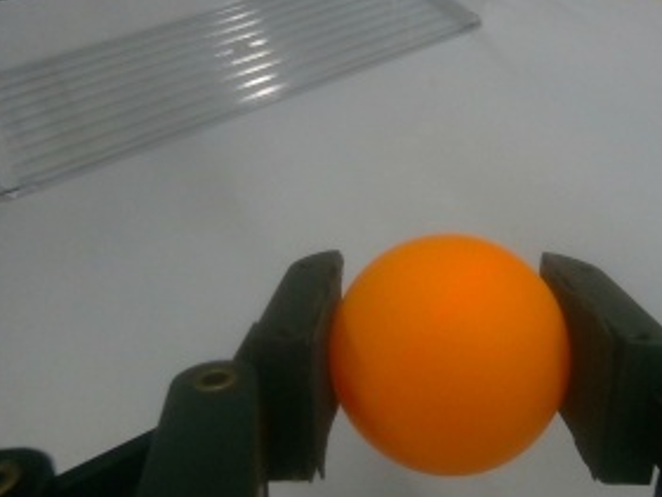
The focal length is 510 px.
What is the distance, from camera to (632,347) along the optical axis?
63 millimetres

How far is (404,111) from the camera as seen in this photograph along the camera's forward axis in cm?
23.8

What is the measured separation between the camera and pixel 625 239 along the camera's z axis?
0.185m

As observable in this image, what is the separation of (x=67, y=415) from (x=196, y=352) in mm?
41

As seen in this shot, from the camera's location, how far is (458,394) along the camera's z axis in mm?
66

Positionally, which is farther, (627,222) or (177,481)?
(627,222)

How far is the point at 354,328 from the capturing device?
0.076 meters

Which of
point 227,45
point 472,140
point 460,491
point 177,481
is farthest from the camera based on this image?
point 227,45

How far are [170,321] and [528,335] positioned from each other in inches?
5.50

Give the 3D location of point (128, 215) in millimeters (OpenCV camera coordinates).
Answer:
(-79, -13, 212)

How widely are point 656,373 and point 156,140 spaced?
0.221 metres

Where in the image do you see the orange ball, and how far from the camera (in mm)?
(451, 354), 65 mm

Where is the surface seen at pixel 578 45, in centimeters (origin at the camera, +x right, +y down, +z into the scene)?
(13.3, -10.9, 26.2)

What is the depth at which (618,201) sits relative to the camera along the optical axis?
0.197 metres

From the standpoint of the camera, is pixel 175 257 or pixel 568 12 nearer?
pixel 175 257

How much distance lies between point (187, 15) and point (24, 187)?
134 mm

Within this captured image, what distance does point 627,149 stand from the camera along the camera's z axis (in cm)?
21.4

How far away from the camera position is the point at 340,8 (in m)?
0.294
